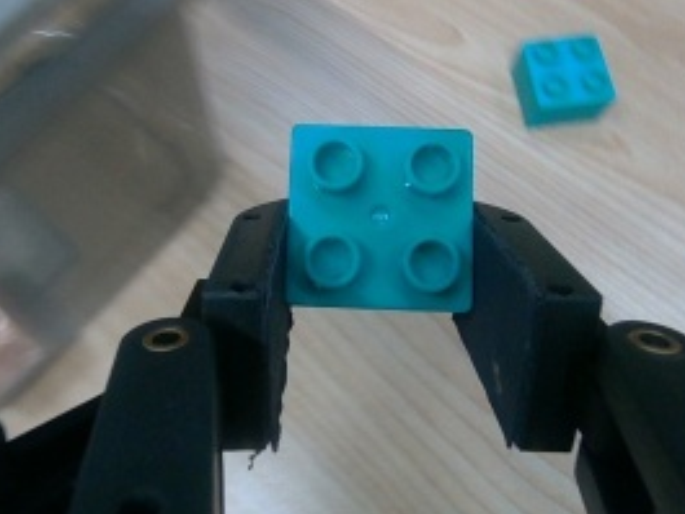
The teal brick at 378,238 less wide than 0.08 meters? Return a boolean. True
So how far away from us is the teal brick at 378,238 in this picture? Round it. 0.10 meters.
